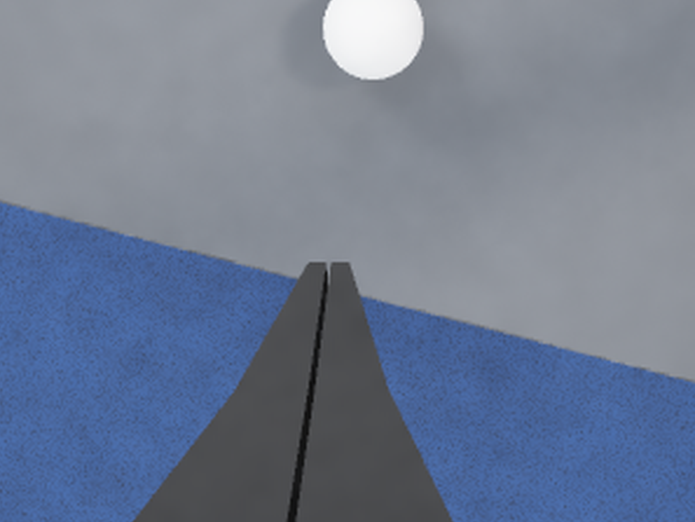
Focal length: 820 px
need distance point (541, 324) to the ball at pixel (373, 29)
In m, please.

0.184 meters

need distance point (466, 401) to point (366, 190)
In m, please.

0.965 meters

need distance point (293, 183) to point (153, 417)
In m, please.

0.962 meters

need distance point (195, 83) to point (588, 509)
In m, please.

1.233 meters

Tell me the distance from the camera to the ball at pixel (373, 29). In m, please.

0.321 meters

